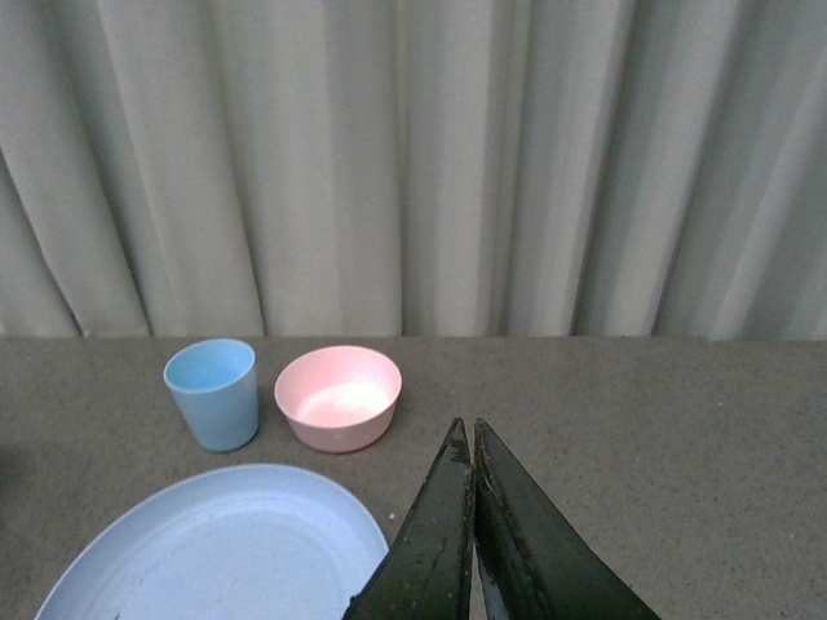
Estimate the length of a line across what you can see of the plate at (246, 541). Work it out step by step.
Physical size ~ 20.3 cm
Edge pixels: (92, 542), (385, 542)
Size in the image = 385 - 92 = 293 px
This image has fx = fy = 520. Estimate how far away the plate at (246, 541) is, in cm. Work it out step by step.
Depth = focal length * physical size / size in the image = 520 * 20.3 / 293 = 36.0 cm
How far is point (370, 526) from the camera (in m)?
0.368
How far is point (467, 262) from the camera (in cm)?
59.1
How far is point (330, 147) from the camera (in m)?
0.505
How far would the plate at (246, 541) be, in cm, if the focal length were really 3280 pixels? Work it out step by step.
Depth = focal length * physical size / size in the image = 3280 * 20.3 / 293 = 227.2 cm
